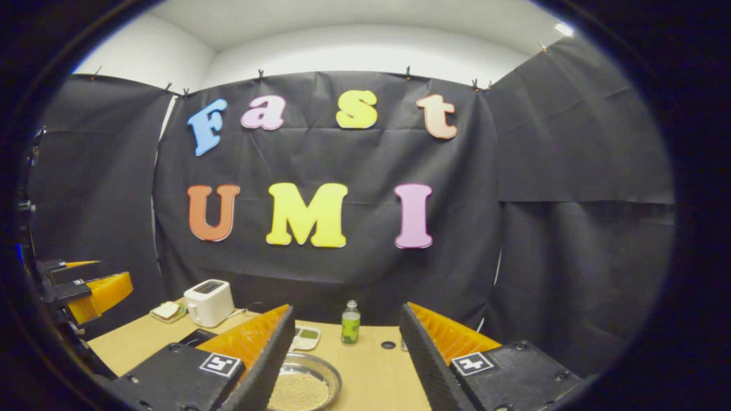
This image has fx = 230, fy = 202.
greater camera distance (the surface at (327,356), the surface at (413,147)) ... The surface at (413,147)
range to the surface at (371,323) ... 90.1 centimetres
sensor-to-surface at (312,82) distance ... 97.8 centimetres
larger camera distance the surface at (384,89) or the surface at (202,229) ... The surface at (384,89)
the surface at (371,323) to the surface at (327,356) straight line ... 37.5 centimetres
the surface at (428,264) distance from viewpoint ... 93.4 centimetres
